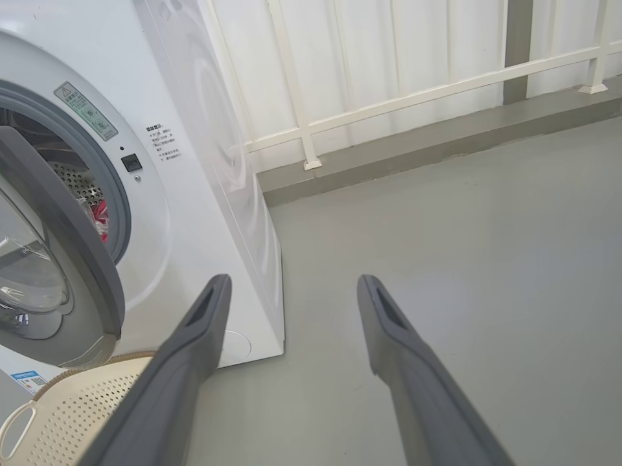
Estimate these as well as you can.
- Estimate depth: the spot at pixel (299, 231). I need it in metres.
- The camera is 1.012 metres from the spot at pixel (299, 231).
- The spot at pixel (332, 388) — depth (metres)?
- About 0.543 metres from the camera.
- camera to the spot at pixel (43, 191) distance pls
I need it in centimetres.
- The camera is 21.3 centimetres from the spot at pixel (43, 191).
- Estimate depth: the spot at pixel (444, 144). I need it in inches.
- About 45.5 inches.
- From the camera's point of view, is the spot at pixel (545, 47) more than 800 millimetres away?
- Yes.
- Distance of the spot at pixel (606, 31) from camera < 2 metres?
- Yes.
